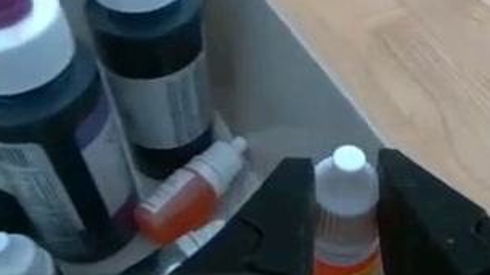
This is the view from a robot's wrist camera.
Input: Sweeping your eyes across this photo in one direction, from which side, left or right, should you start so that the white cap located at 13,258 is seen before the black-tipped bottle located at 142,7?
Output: Left.
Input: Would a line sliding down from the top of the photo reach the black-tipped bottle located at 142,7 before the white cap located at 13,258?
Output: Yes.
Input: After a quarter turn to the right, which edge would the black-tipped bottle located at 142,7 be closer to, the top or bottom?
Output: Top.
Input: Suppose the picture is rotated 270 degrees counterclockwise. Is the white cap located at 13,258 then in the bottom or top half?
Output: Top.
